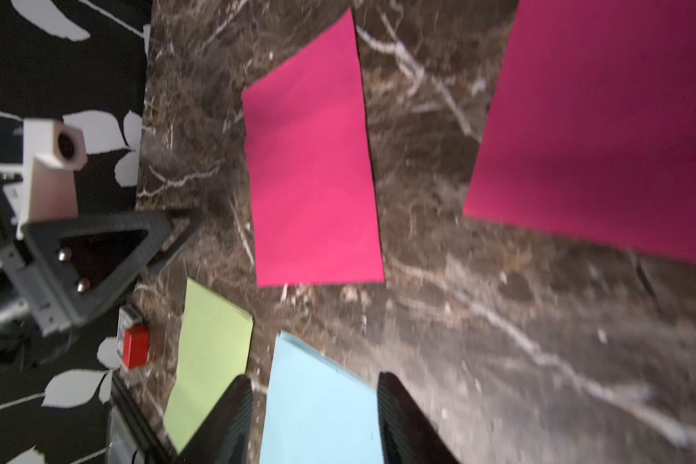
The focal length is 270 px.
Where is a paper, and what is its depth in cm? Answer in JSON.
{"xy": [313, 204], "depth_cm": 24.9}
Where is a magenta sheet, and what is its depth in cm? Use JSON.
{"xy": [589, 161], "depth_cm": 13.7}
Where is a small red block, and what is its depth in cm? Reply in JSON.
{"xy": [136, 334], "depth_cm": 45.5}
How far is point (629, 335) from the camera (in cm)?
12.8
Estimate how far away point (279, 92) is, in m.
0.28
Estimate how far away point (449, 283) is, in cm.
17.7
